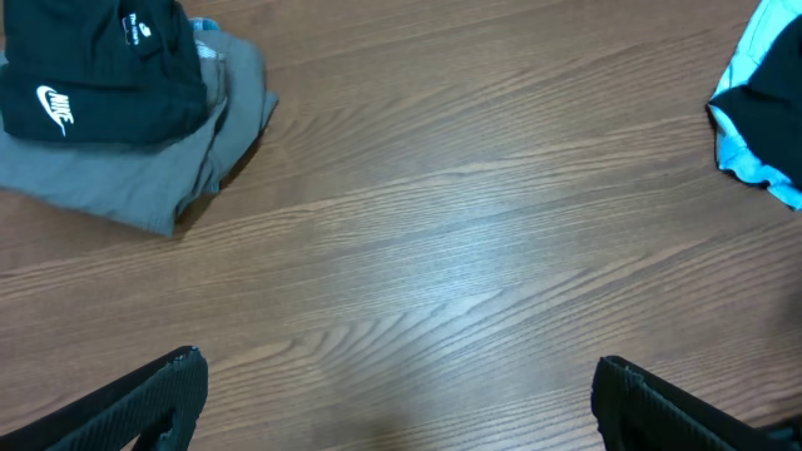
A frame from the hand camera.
The horizontal offset in the image from the tool tip to the garment @ column 132, row 183 is 28.8 cm left.
The estimated depth of the garment @ column 132, row 183 from the camera is 43.1 cm.
